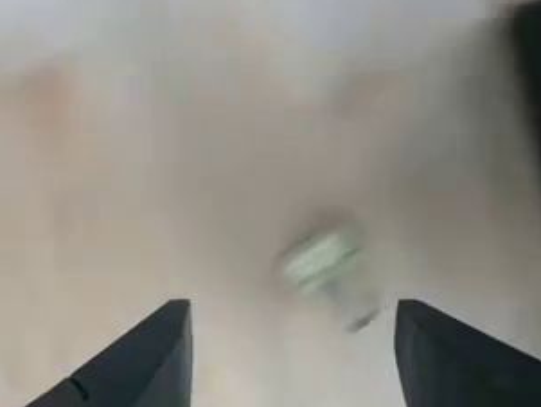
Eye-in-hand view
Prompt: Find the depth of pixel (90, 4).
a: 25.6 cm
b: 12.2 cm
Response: b

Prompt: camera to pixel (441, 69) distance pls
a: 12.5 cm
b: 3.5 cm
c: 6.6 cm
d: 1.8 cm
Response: a

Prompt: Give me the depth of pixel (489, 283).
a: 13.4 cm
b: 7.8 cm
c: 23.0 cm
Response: a

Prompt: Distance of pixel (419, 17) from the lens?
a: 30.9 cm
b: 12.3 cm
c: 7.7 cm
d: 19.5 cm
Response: b

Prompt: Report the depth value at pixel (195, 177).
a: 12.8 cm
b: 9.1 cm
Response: a

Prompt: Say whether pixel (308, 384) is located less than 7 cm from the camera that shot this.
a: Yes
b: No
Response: b

